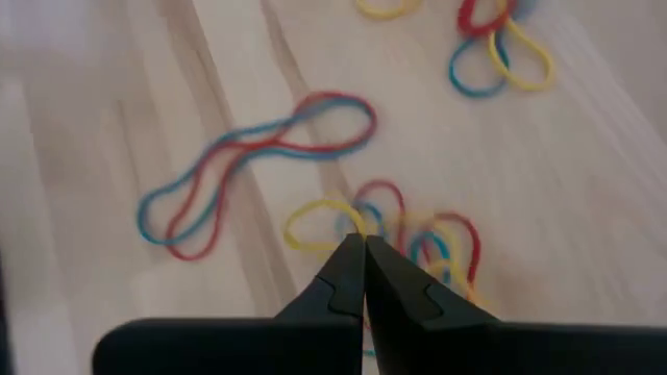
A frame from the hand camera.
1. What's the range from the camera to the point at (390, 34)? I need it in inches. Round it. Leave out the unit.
7
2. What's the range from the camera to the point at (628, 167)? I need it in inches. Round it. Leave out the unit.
6
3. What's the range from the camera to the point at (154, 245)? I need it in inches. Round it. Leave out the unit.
8
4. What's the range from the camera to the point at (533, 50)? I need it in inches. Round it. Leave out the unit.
7
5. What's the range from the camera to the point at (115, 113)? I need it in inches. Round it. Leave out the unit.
9
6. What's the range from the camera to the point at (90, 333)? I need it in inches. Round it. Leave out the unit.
8
